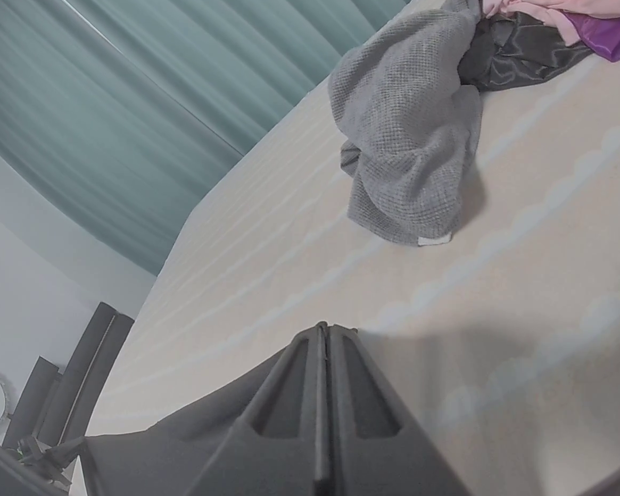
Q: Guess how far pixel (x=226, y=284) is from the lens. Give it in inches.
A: Approx. 18.0 inches
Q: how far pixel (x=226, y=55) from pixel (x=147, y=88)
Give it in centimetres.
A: Approx. 56.9 centimetres
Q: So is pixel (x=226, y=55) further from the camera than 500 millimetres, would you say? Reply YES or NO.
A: YES
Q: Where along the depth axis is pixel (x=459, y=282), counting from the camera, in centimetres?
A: Approx. 17.3 centimetres
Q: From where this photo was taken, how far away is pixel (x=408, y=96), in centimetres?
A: Approx. 18.4 centimetres
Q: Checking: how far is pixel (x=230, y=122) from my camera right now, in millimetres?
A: Approx. 1343 millimetres
